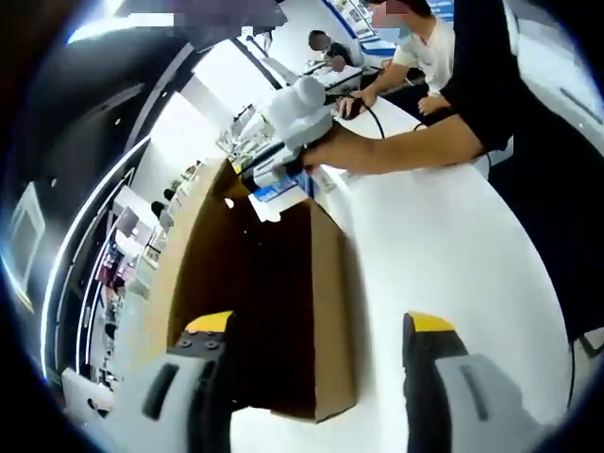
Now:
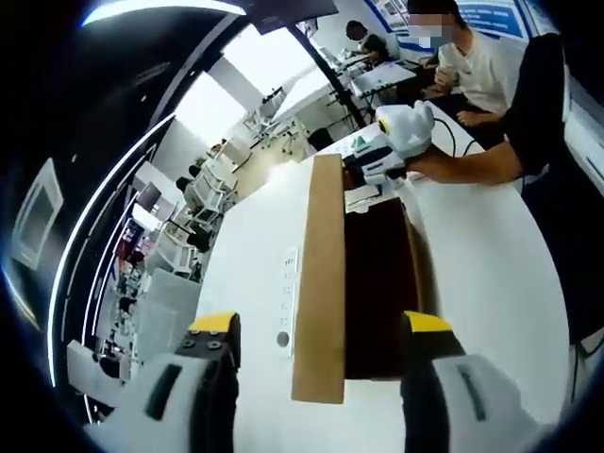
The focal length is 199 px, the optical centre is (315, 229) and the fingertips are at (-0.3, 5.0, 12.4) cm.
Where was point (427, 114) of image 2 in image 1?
[307, 90]
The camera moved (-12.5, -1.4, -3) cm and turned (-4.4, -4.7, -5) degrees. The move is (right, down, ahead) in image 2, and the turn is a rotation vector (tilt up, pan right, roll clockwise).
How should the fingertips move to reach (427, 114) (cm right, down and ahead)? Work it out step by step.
Same point in image 1: (307, 90)
Lens distortion: too large to triangulate
Depth ≈ 19.3 cm
Right of the camera ≈ 14.3 cm
Down from the camera ≈ -14.7 cm
Offset = (right, down, depth) - fingertips = (14.3, -14.7, 19.3) - (-0.3, 5.0, 12.4) = (14.6, -19.7, 6.9) cm
Between the fingers? no
